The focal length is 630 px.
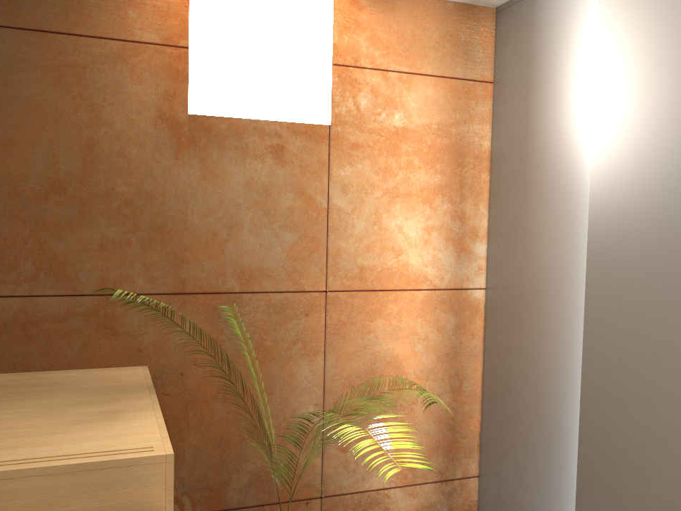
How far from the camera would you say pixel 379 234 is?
9.24 feet

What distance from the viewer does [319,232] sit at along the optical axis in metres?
2.71

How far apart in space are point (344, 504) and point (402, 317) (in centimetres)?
88

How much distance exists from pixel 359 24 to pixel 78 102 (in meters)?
1.20

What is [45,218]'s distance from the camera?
2332mm

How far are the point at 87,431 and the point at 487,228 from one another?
2.00m

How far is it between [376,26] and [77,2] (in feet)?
3.96

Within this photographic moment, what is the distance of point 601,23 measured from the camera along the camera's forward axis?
2152mm

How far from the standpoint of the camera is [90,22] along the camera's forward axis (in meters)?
2.35

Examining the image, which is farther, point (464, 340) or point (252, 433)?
point (464, 340)

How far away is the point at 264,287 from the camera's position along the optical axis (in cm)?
264

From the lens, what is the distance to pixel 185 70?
2.48 metres

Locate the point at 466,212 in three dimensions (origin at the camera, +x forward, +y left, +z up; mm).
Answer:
(2966, -590, 202)

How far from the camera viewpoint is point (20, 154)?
2.29 meters

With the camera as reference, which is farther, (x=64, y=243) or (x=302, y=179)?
(x=302, y=179)

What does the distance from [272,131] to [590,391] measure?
1571 millimetres

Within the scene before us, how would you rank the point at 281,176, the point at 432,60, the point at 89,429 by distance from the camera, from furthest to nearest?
1. the point at 432,60
2. the point at 281,176
3. the point at 89,429

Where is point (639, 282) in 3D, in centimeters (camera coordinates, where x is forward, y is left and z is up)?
(204, -96, -9)

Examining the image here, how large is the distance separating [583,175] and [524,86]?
22.2 inches

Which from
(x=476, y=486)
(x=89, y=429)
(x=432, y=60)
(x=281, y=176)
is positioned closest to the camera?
(x=89, y=429)

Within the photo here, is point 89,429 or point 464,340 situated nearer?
point 89,429

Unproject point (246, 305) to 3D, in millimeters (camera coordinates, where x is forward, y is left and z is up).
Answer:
(2619, 391, -209)

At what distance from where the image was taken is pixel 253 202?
8.55 feet
